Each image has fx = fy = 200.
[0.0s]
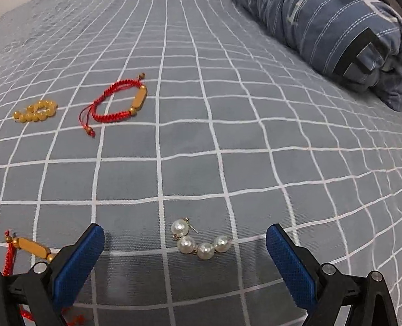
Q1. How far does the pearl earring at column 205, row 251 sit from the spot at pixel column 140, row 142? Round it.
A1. about 10 cm

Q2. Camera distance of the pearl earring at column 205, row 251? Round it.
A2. about 12 cm

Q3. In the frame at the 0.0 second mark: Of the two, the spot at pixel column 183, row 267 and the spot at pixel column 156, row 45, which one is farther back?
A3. the spot at pixel column 156, row 45

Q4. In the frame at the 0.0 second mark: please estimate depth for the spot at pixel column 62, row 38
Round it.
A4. about 31 cm

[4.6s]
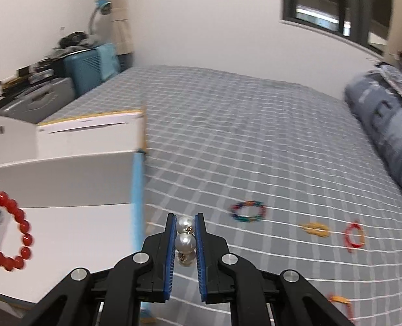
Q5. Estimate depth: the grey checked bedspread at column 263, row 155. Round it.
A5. about 55 cm

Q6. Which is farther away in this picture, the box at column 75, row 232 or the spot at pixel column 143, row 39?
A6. the spot at pixel column 143, row 39

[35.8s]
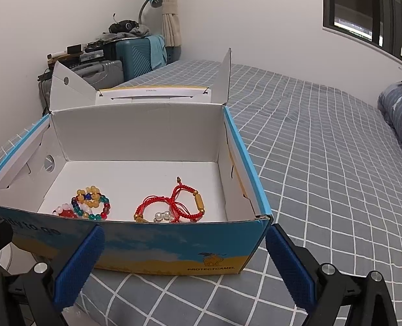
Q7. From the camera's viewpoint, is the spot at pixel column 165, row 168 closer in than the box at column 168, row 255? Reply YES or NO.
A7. NO

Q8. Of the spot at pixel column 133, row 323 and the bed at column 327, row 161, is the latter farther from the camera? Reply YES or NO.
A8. YES

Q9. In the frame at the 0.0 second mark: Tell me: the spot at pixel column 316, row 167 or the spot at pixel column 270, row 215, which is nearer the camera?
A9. the spot at pixel column 270, row 215

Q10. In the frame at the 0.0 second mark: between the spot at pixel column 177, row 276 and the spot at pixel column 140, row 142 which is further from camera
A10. the spot at pixel column 140, row 142

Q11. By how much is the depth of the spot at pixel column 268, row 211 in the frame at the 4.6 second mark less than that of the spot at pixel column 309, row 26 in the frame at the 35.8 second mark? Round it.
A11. 48 cm

